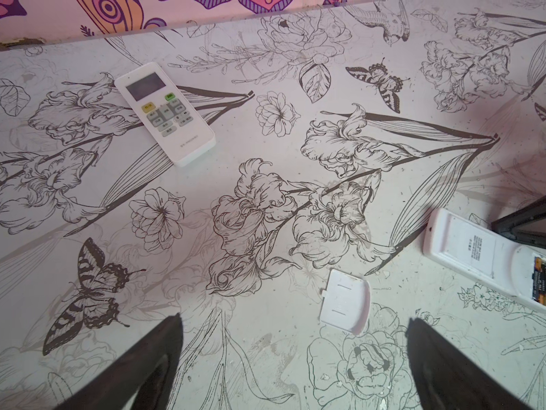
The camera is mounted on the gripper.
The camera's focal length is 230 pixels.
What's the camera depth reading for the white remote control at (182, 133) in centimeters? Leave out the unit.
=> 25.3
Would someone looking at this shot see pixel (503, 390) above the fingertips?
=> no
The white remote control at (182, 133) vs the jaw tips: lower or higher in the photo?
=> higher
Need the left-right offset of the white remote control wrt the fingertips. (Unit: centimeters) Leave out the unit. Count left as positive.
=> 11.9
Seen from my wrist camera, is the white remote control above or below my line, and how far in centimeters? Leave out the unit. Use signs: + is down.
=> -3.6
